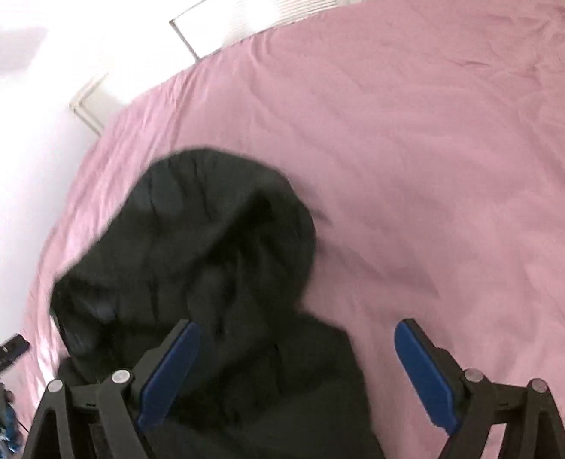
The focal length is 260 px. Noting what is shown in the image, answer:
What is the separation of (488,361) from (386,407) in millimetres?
96

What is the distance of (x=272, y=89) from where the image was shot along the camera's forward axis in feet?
1.452

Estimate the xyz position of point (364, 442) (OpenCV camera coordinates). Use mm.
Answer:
(62, 167, 152)

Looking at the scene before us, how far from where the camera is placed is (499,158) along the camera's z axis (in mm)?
210

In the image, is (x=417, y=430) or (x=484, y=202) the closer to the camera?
(x=417, y=430)

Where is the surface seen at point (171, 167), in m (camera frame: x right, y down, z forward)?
(-0.163, -0.092, 0.361)

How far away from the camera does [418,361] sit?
8.1cm

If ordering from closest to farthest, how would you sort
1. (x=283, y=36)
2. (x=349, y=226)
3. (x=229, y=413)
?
1. (x=229, y=413)
2. (x=349, y=226)
3. (x=283, y=36)

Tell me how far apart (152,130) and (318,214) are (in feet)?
1.859

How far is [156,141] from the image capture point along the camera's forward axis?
562 millimetres

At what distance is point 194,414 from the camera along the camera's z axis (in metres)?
0.202

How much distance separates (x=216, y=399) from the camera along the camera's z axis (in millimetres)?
204

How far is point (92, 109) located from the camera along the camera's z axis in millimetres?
1057

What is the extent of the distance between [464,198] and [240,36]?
1028mm

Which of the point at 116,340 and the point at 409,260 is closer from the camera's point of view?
the point at 409,260

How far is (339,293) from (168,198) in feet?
0.845

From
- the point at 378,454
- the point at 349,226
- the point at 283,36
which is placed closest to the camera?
the point at 378,454

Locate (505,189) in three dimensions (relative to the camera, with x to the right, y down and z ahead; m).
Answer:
(0.222, -0.046, 0.196)

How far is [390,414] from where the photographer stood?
0.547 ft

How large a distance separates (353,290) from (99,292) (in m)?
0.323

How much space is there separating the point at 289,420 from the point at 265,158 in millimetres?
315

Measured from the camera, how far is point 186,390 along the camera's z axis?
0.209m

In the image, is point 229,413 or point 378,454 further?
point 229,413
